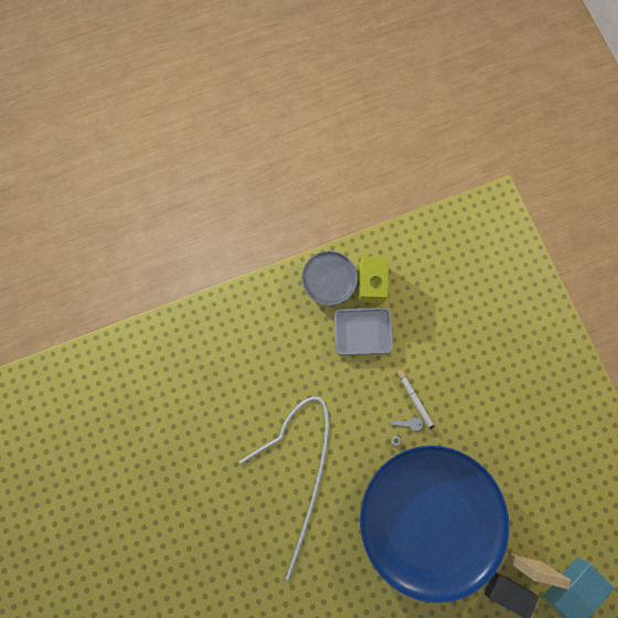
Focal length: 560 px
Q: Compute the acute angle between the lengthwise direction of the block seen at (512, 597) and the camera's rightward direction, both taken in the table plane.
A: 27°
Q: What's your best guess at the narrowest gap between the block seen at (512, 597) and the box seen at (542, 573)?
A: 0.02 metres
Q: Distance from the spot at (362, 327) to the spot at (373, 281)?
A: 0.08 metres
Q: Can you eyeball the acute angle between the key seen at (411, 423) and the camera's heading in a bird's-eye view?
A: 84°
